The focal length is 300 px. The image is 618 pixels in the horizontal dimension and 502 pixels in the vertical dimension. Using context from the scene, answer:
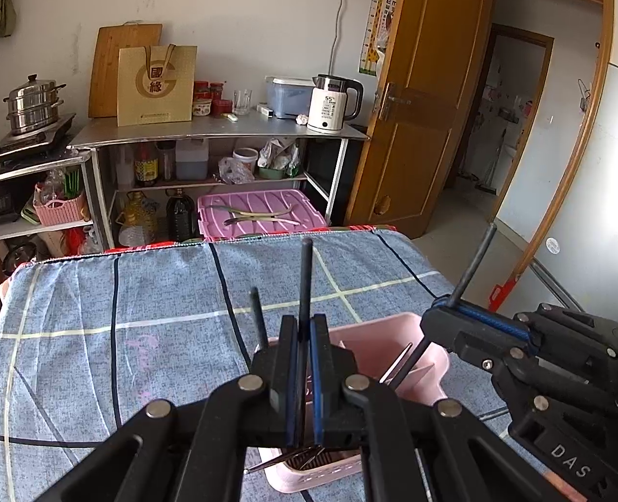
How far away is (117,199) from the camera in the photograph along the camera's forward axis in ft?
3.868

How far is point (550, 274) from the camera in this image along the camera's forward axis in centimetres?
77.2

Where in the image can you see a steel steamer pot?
(33,105)

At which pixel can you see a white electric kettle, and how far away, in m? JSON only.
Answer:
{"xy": [329, 105], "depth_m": 1.071}

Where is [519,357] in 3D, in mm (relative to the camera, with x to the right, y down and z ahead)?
(87, 44, 95)

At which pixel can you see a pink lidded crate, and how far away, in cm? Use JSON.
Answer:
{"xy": [257, 214], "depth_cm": 129.8}

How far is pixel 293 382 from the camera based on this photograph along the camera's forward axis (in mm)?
81

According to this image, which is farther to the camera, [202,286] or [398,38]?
[398,38]

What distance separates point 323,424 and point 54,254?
158.7cm

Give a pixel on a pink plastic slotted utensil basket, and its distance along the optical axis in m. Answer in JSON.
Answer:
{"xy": [383, 349], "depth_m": 0.256}

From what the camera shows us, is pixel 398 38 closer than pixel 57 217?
No

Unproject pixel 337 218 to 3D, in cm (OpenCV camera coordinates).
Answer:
(14.5, -16.3, 151.8)

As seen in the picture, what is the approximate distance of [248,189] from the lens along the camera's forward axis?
145.7 centimetres

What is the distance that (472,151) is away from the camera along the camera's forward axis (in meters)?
3.049

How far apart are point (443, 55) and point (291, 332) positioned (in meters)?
1.596

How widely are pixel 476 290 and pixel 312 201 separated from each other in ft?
3.930

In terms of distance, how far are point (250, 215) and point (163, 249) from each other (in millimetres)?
853

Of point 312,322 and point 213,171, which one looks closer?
point 312,322

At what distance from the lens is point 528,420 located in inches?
2.73

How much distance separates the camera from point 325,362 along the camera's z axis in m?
0.089

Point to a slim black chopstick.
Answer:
(304, 287)

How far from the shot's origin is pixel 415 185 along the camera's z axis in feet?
5.417

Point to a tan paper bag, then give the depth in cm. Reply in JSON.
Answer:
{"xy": [158, 85], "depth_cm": 90.0}
